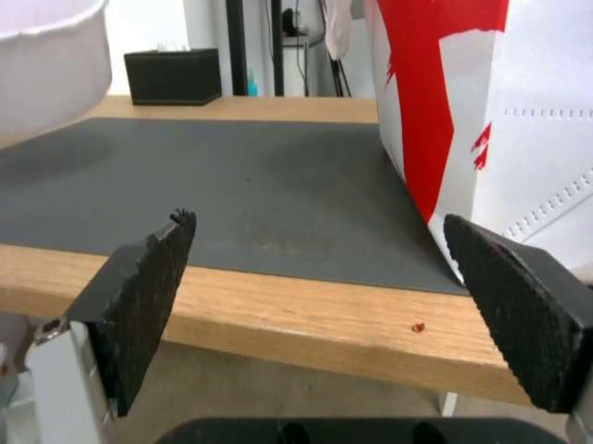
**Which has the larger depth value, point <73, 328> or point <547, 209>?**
point <547, 209>

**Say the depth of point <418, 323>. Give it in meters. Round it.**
0.23

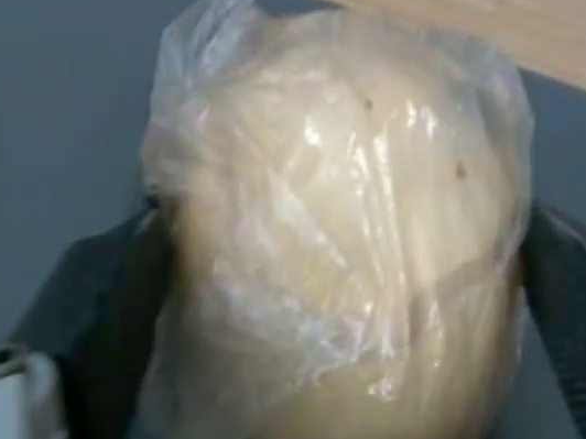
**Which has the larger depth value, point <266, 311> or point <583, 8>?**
point <583, 8>

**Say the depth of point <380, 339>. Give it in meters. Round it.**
0.10

